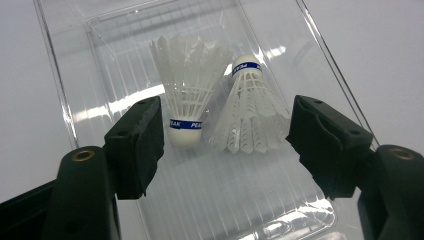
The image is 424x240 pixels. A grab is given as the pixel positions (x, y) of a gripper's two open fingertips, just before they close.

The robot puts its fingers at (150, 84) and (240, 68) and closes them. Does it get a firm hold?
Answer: Yes

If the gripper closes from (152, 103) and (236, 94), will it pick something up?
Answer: No

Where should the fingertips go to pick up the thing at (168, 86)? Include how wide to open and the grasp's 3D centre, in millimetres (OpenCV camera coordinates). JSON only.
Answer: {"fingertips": [[144, 66], [221, 102]], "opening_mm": 67, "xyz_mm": [-23, -28, 168]}

